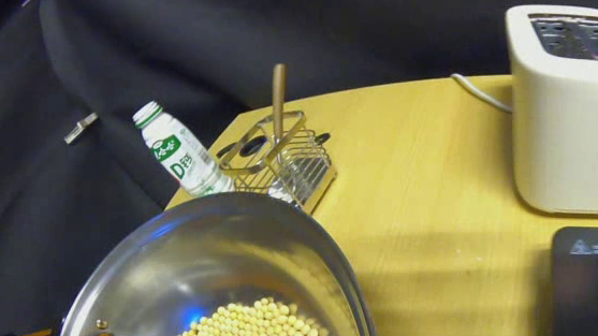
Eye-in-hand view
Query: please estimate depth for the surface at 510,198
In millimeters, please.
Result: approx. 285 millimeters
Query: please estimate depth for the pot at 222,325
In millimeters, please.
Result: approx. 210 millimeters
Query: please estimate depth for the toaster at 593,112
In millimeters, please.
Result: approx. 163 millimeters
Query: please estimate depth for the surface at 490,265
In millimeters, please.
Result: approx. 241 millimeters
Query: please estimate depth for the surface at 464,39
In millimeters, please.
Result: approx. 554 millimeters
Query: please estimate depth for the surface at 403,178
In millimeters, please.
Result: approx. 377 millimeters
